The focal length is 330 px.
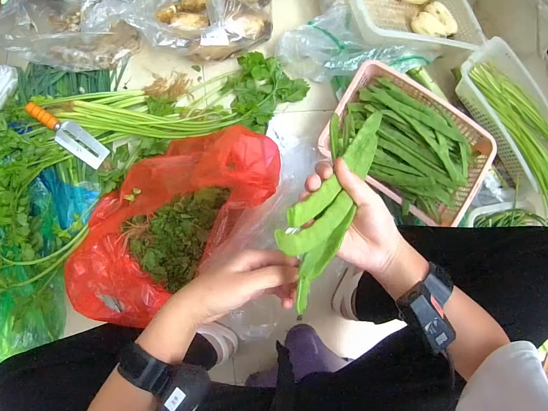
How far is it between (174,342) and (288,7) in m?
0.843

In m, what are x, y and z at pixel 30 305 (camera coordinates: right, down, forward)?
(-0.454, 0.178, 0.473)

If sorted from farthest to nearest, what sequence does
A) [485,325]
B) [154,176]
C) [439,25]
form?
[439,25], [154,176], [485,325]

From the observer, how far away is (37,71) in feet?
2.144

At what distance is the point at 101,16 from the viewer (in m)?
0.604

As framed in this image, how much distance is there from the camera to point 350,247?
314mm

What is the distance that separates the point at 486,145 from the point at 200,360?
71.5 centimetres

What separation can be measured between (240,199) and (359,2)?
487 mm

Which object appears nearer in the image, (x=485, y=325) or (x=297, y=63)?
(x=485, y=325)

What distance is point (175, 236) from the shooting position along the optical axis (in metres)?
0.621

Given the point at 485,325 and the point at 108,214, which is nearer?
the point at 485,325

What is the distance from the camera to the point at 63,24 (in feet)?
2.093

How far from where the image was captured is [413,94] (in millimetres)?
622

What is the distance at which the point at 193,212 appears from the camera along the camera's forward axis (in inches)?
24.00

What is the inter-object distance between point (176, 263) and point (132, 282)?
9.9cm

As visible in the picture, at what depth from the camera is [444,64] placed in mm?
765

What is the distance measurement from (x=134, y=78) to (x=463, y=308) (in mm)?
797

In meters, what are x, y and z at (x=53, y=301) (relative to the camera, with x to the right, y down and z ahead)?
(-0.453, 0.193, 0.551)

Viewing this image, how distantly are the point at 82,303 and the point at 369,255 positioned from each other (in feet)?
1.587

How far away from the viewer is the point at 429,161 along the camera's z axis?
575 millimetres

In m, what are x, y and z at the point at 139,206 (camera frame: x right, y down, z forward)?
(-0.255, -0.002, 0.593)

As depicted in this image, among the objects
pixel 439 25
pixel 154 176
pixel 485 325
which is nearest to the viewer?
pixel 485 325
